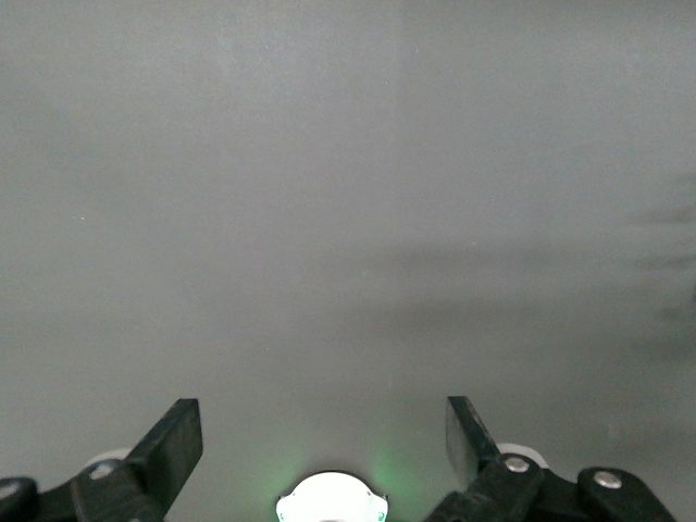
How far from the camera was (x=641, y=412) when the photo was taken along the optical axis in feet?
2.202

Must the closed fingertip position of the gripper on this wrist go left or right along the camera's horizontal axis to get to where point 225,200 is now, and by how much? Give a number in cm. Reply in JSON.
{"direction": "left", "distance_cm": 15.9}

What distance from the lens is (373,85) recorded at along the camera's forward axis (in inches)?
20.69

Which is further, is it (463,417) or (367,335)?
(367,335)

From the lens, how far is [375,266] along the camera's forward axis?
0.597 meters

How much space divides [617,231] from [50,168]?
77.5cm

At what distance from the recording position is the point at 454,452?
0.141m

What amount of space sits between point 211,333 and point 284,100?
0.347m

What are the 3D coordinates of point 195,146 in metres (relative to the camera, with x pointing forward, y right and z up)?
(0.547, -0.204, 0.156)

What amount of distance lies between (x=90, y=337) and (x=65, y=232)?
0.162 m

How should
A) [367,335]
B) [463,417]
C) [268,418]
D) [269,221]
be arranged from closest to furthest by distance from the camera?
1. [463,417]
2. [269,221]
3. [367,335]
4. [268,418]

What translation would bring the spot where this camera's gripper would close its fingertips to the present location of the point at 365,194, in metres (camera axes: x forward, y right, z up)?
(0.402, 0.030, 0.158)

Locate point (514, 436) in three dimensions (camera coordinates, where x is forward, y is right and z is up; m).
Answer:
(0.683, 0.267, -0.279)

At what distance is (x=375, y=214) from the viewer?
0.575 m

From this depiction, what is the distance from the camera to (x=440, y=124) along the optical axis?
54.0 cm

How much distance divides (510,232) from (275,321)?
1.176 ft

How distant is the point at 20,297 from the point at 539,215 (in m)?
0.751

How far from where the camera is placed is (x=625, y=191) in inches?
22.32

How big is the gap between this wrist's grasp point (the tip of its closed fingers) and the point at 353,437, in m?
0.563

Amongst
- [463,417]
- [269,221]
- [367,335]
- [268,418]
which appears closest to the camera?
[463,417]

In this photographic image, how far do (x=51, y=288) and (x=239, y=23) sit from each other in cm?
45.4

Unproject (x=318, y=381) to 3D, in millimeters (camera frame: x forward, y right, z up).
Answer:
(652, -51, -179)

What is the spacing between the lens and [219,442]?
2.250 ft

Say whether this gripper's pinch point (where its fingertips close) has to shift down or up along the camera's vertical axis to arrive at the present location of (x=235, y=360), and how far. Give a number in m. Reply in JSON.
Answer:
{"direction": "down", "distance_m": 0.082}

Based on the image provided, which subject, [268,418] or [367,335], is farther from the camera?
[268,418]

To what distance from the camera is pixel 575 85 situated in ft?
1.727

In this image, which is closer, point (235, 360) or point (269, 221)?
point (269, 221)
